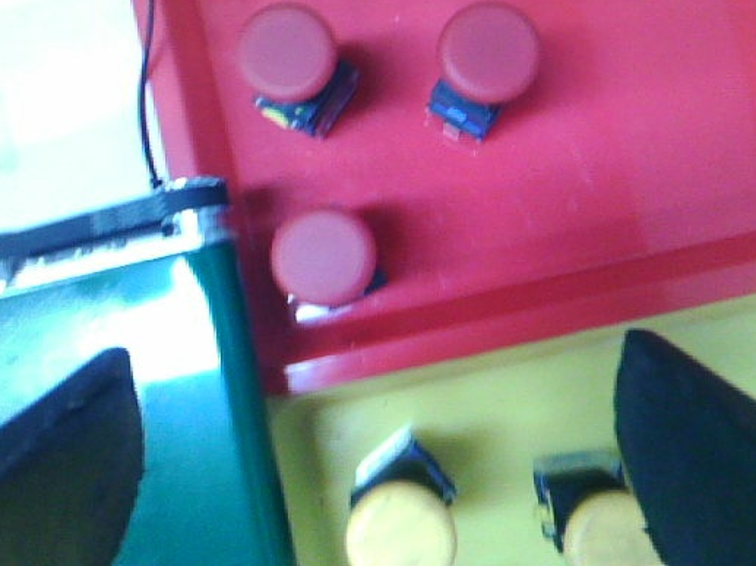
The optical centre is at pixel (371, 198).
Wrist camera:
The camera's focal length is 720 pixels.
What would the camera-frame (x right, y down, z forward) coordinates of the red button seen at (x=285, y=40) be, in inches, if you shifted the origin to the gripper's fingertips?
(-1.4, -3.6, 6.0)
